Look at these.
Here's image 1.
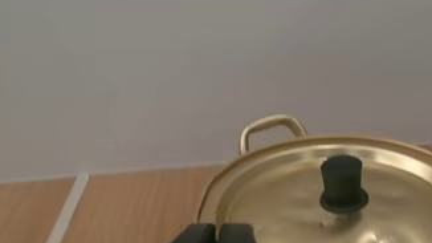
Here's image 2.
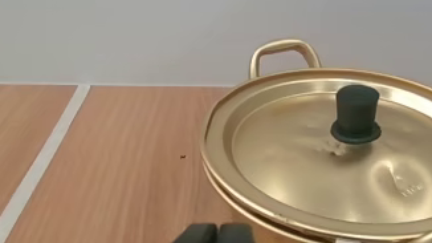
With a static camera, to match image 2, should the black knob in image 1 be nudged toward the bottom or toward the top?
toward the top
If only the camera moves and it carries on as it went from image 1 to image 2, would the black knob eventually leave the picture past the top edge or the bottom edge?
the top edge
